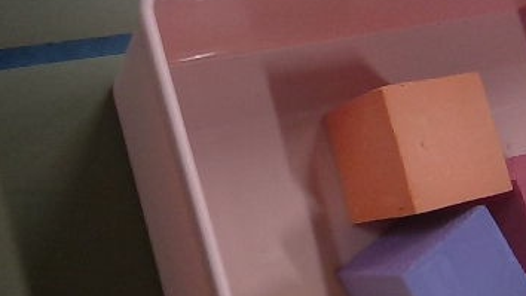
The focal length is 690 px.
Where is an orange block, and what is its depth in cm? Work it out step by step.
Position in the image: (416, 143)
Edges: (338, 166), (495, 126)
Size in the image = √((495 − 338)² + (166 − 126)²) = 162 px
Real size ≈ 8.3 cm
Distance from the camera = focal length × real size / size in the image = 690 × 8.3 / 162 = 35.4 cm
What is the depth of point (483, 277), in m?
0.328
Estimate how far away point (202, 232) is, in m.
0.239
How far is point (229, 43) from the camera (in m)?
0.347
